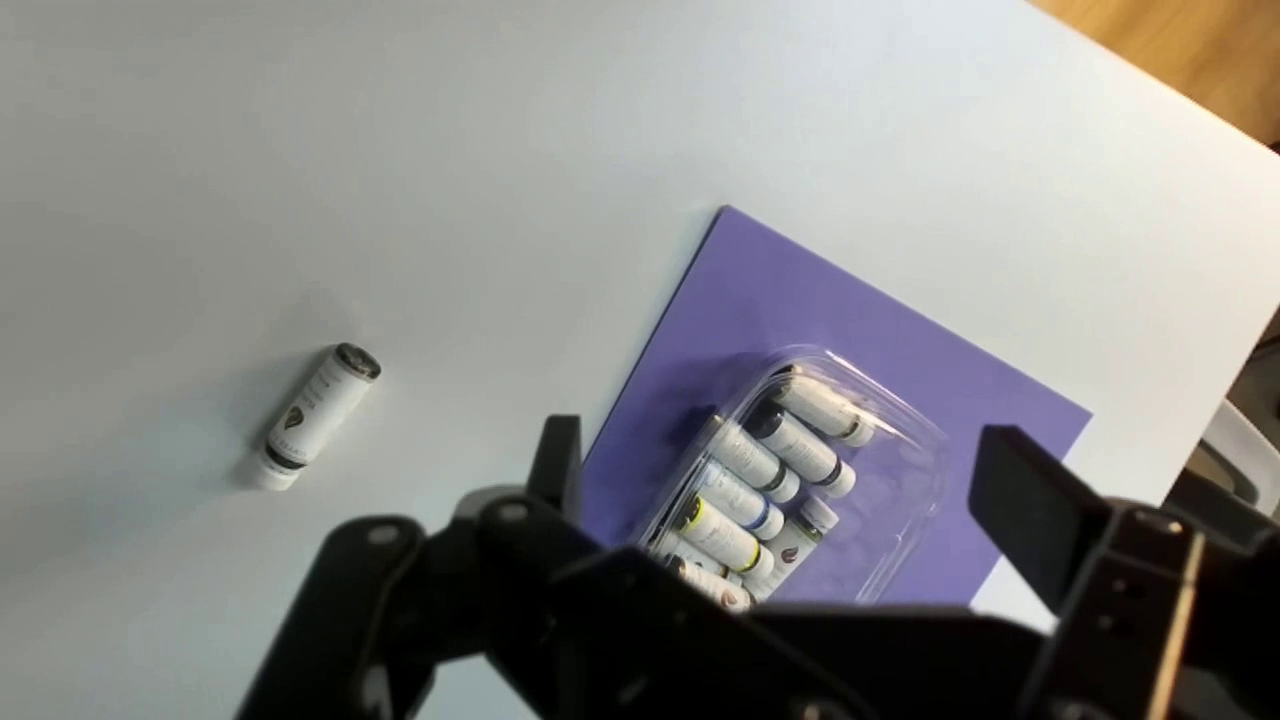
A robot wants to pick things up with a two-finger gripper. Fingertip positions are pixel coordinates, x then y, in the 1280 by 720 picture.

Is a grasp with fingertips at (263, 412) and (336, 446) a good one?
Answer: Yes

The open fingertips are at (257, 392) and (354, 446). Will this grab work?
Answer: Yes

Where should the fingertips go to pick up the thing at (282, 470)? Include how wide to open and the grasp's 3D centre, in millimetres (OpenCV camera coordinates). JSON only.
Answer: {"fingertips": [[273, 385], [355, 433]], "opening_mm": 45, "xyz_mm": [-163, 23, 365]}

